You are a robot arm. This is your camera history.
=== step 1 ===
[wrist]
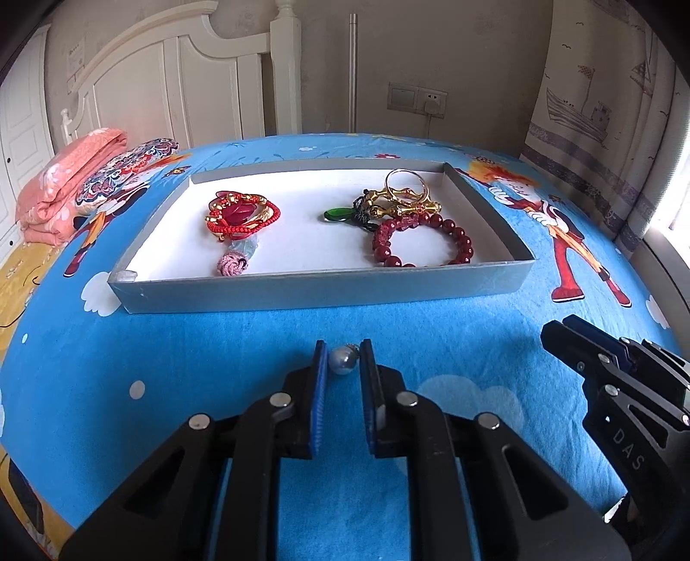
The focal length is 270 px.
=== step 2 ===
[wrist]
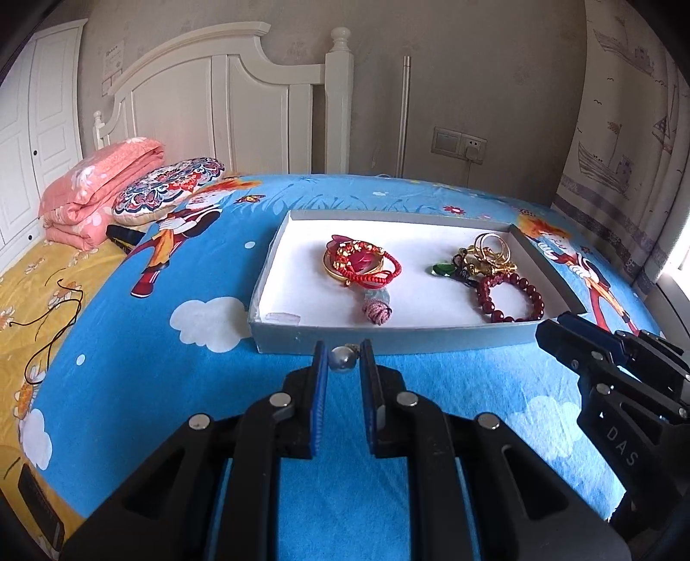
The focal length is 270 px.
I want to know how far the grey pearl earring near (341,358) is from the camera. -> Approximately 122 mm.
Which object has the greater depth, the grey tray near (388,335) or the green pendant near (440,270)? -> The green pendant.
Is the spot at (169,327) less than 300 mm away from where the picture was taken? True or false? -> True.
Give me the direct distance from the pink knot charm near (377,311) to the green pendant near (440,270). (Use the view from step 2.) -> Approximately 98 mm.
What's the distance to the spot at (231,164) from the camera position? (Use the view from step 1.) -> Approximately 345 mm.
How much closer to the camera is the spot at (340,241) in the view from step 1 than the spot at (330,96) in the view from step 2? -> 448 mm.
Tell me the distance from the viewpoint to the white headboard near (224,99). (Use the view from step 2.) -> Approximately 721 mm.
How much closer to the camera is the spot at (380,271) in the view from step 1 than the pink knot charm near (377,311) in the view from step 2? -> 51 mm.
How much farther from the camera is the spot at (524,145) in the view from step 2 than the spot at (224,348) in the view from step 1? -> 493 mm.
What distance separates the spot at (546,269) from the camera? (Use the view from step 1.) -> Approximately 194 mm.
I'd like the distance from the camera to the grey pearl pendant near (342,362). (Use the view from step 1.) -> Approximately 124 mm.
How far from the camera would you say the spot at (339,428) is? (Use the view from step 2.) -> Approximately 141 mm.
